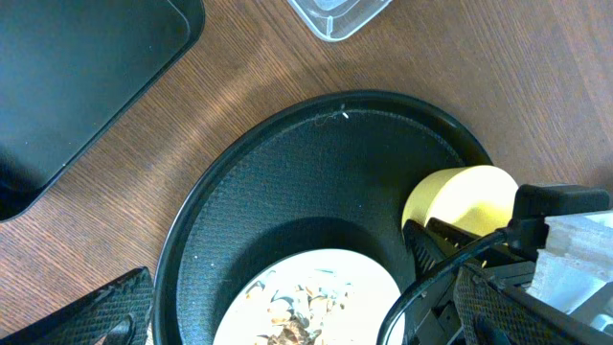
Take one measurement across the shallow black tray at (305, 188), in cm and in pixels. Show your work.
Physical size ≈ 31.5 cm
Opposite edges: (163, 249), (487, 157)
Apparent size = √((487 − 163)² + (249 − 157)²) = 337 px
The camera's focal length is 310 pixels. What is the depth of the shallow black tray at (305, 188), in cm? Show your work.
Distance from the camera = focal length × physical size / apparent size = 310 × 31.5 / 337 = 29.0 cm
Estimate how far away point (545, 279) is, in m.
0.159
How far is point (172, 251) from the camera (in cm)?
24.6
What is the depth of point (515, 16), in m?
0.325
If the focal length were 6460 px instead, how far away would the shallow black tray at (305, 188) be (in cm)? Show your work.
Distance from the camera = focal length × physical size / apparent size = 6460 × 31.5 / 337 = 603.8 cm
